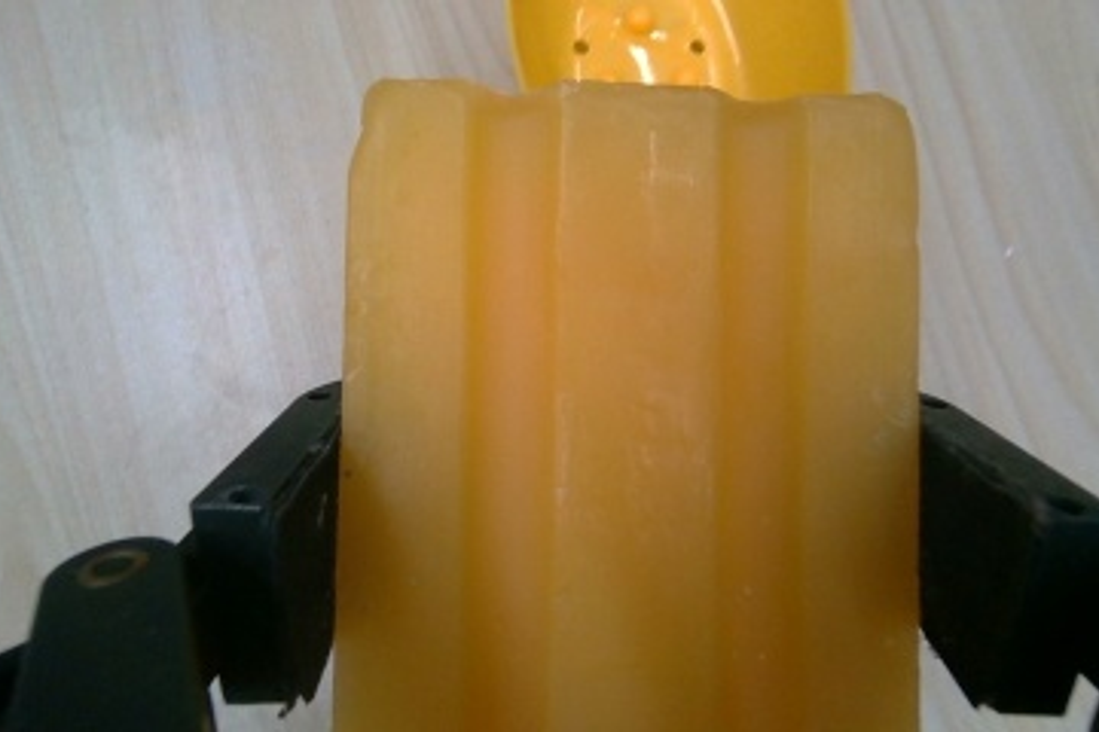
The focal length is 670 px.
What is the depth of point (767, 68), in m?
0.160
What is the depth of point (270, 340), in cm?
18.7
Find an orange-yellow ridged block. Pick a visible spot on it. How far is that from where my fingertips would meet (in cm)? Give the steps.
Where the fingertips would meet: at (600, 404), depth ≈ 11.2 cm
Orange-yellow ridged block: at (627, 510), depth ≈ 7.0 cm
Ahead = object depth - fingertip depth = 7.0 - 11.2 = -4.2 cm
Right of the fingertips ≈ -0.1 cm
Down from the fingertips ≈ 0.9 cm
Straight-line distance = √(ahead² + right² + down²) = √((-4.2)² + (-0.1)² + 0.9²) = 4.3 cm
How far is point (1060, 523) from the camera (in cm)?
6.0
